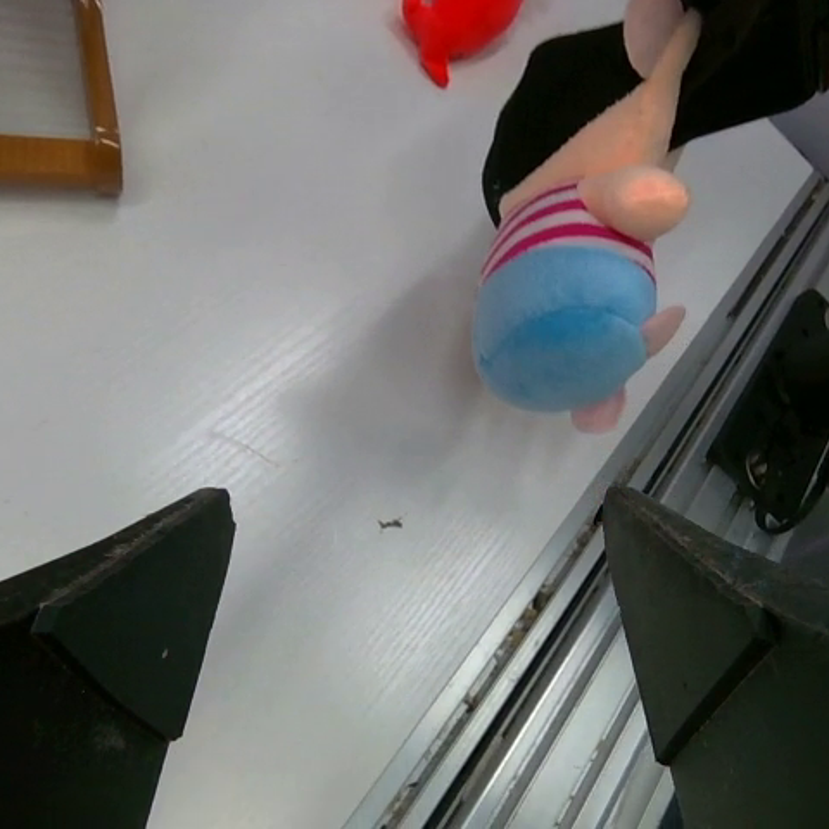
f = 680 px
A graduated filter darkens the photo progressively toward its bottom edge. Which of the doll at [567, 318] or the red toothy shark gets darkened more?
A: the doll B: the red toothy shark
A: the doll
Would the red toothy shark lead if the red toothy shark and the doll got reeled in toward the camera together?
A: yes B: no
B: no
Turn the image a quarter turn anticlockwise: which of the doll or the red toothy shark is then nearer the right-hand edge?
A: the doll B: the red toothy shark
A: the doll
To slide the doll toward the centre of the photo, which side of it should you push on, left or right?
A: left B: right
B: right
